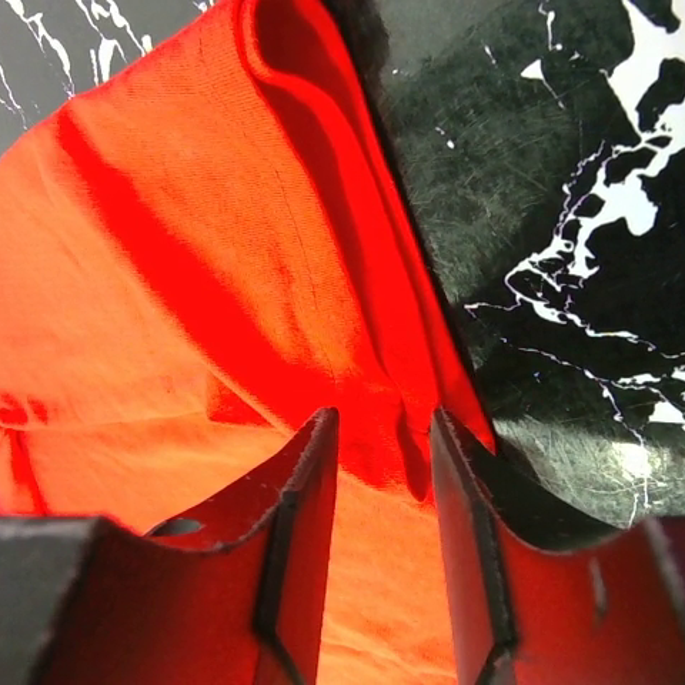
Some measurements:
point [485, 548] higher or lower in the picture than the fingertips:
lower
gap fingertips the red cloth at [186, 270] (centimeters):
8
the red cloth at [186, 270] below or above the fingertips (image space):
above
